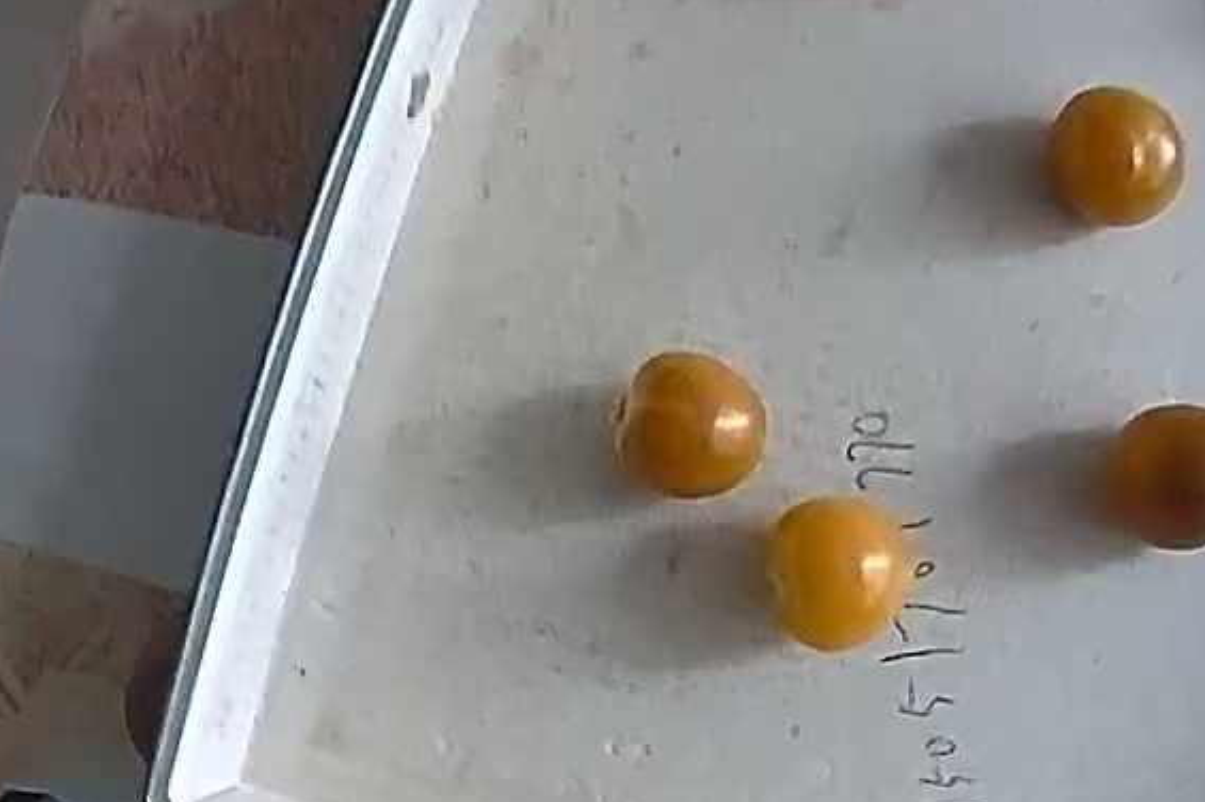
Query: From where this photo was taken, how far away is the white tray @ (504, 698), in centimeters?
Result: ~19.9 centimeters.
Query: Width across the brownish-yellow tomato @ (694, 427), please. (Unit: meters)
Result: ~0.021 meters.
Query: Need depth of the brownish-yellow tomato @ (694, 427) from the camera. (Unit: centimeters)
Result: ~18.6 centimeters.
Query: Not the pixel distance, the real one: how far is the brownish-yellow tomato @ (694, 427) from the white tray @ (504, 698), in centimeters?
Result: ~5.2 centimeters.
